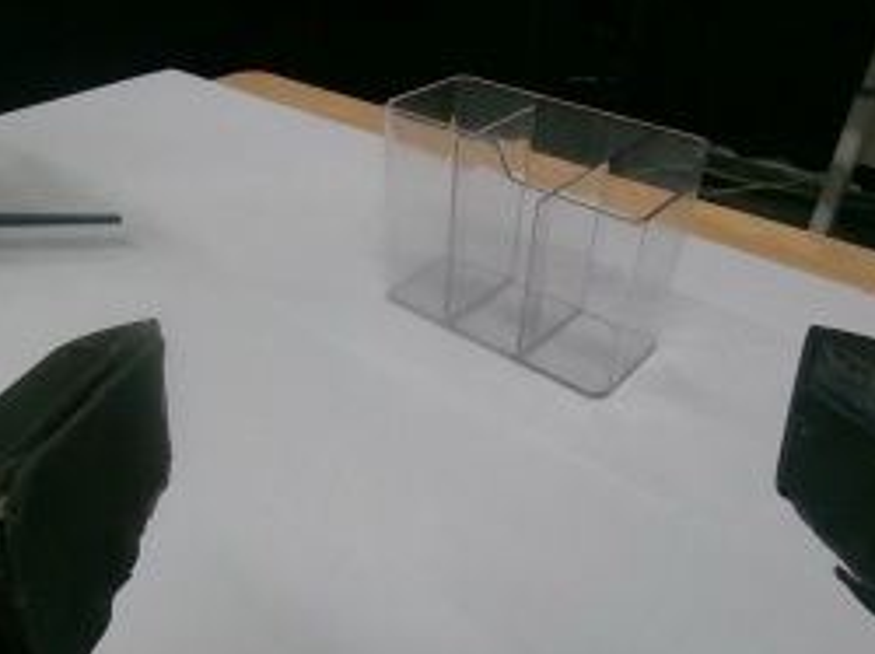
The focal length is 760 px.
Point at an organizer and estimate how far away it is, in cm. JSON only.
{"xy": [551, 257], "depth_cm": 31.0}
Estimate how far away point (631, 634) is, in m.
0.24
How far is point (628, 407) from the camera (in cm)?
32.5
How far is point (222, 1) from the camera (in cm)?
143.8
